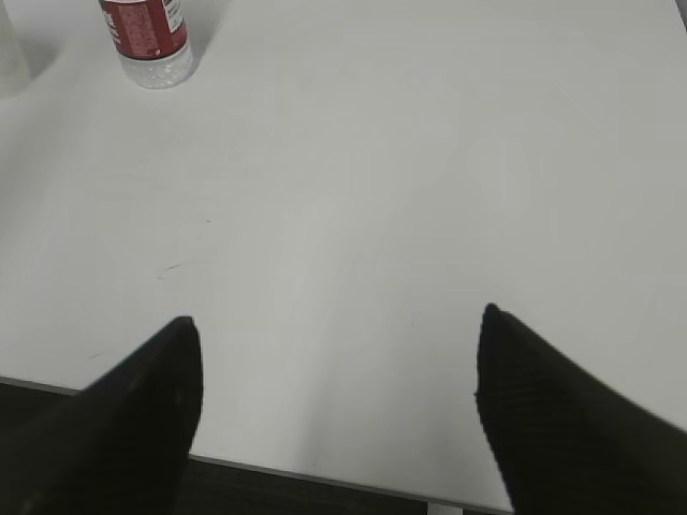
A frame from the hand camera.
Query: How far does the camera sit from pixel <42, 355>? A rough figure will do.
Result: Estimated at 34 centimetres.
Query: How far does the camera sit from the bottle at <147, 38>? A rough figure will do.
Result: Estimated at 45 centimetres.
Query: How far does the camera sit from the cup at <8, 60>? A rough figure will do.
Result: Estimated at 46 centimetres.
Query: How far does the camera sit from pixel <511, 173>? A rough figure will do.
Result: Estimated at 45 centimetres.
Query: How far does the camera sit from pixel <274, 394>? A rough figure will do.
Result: Estimated at 33 centimetres.
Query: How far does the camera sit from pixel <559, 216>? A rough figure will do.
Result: Estimated at 42 centimetres.
